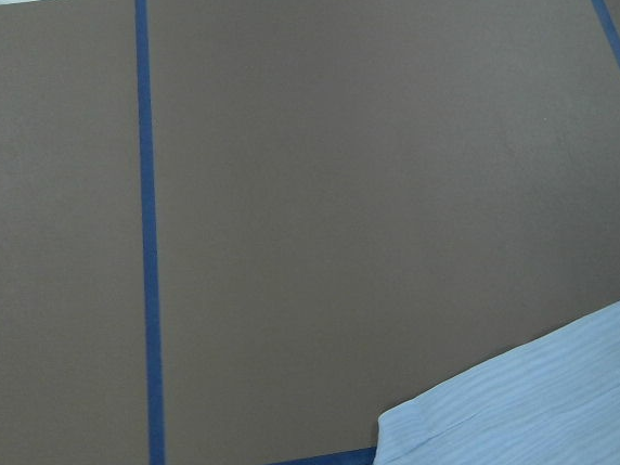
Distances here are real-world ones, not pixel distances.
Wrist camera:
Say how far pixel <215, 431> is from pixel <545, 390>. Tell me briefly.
~21.9cm

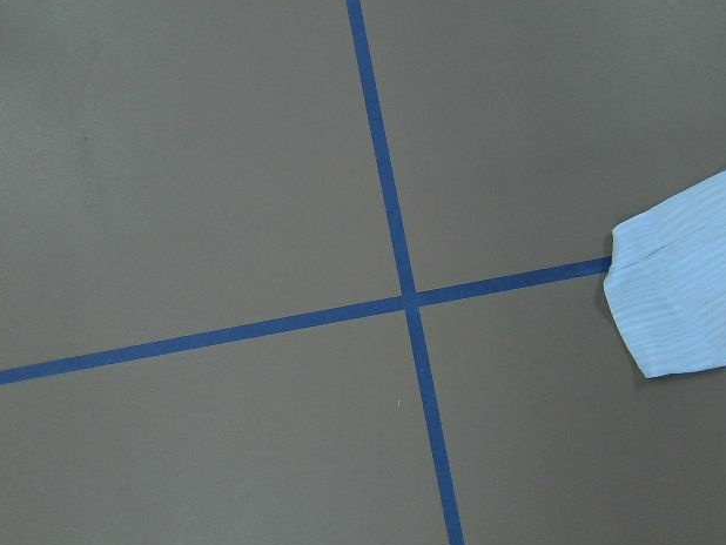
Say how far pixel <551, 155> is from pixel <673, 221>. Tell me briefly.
~9.2cm

